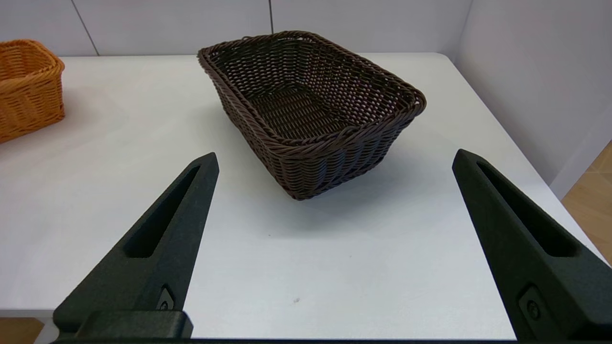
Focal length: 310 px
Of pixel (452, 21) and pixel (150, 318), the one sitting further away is pixel (452, 21).
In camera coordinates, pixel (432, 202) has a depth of 14.0 inches.
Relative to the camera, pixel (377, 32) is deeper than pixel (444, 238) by 13.7 inches.
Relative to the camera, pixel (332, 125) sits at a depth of 18.2 inches.
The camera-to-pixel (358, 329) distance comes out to 9.9 inches.
